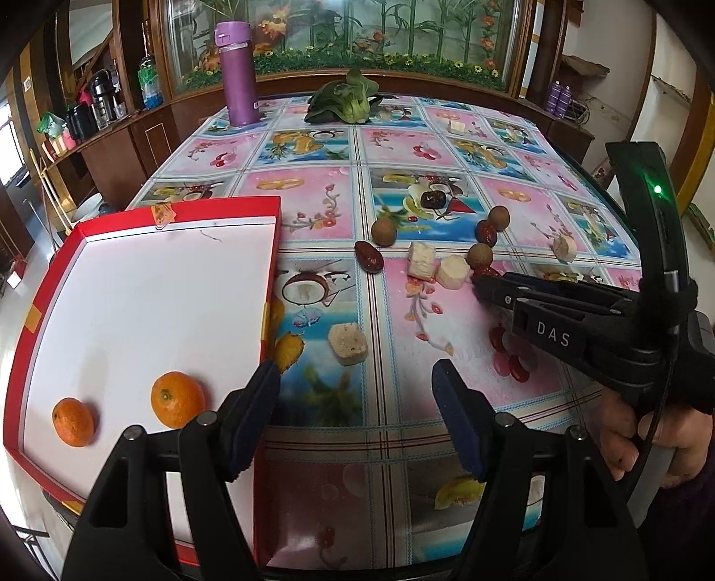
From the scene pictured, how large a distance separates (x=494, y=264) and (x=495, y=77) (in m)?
1.50

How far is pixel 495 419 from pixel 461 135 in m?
0.50

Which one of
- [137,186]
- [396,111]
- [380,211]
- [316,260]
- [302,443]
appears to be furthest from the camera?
[137,186]

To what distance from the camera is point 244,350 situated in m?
0.16

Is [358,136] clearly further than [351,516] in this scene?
Yes

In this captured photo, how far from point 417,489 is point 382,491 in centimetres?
1.9

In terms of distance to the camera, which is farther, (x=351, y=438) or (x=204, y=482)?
(x=351, y=438)

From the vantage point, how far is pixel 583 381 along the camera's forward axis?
0.15m

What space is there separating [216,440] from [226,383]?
8.9 cm

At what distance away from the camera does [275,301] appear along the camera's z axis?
191 mm

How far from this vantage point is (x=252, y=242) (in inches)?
8.67

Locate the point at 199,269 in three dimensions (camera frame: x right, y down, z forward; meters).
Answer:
(-0.126, -0.020, 0.198)

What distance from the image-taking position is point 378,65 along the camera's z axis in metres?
0.97

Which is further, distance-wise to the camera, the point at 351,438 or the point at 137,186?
the point at 137,186

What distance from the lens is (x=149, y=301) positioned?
17.3cm

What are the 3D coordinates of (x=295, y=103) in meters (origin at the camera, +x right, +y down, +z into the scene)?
(-0.132, -0.425, 0.492)

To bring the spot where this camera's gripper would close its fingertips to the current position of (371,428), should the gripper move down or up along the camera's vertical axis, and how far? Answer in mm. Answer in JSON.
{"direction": "down", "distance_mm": 40}

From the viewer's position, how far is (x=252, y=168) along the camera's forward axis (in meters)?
0.31

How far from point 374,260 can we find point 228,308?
0.361 feet

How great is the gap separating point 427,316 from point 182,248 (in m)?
0.21

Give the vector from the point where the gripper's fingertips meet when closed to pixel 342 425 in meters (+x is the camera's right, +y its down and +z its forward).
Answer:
(-0.007, 0.038, 0.011)

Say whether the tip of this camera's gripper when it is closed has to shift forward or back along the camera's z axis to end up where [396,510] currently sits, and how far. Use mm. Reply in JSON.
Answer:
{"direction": "back", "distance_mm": 19}

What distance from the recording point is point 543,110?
101.3 cm

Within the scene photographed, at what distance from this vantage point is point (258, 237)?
0.22 metres

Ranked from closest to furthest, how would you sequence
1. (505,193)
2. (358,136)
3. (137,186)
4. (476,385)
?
(476,385) → (505,193) → (358,136) → (137,186)

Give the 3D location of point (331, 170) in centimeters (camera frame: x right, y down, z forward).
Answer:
(-2.7, -14.6, 30.0)

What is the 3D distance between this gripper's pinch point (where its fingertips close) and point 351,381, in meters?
0.03
